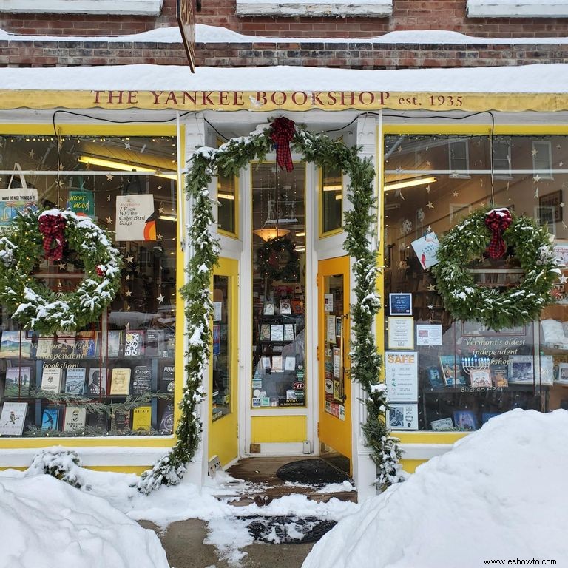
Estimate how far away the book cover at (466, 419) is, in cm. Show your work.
Edge pixels: (453, 420), (476, 420)
Actual size ≈ 25.8 cm
Size in the image = 476 - 453 = 23 px
Focal length ≈ 470 px
Distance = focal length * actual size / size in the image = 470 * 25.8 / 23 = 527.2 cm
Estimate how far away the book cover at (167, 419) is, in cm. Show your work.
Edge pixels: (167, 404), (167, 434)
Actual size ≈ 32.4 cm
Size in the image = 434 - 404 = 30 px
Distance = focal length * actual size / size in the image = 470 * 32.4 / 30 = 507.6 cm
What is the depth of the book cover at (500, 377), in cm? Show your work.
Edge pixels: (500, 364), (500, 388)
Actual size ≈ 26.2 cm
Size in the image = 388 - 364 = 24 px
Distance = focal length * actual size / size in the image = 470 * 26.2 / 24 = 513.1 cm
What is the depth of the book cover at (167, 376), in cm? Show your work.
Edge pixels: (167, 364), (166, 391)
Actual size ≈ 29.9 cm
Size in the image = sqrt((167 - 166)^2 + (391 - 364)^2) = 27 px
Distance = focal length * actual size / size in the image = 470 * 29.9 / 27 = 520.5 cm
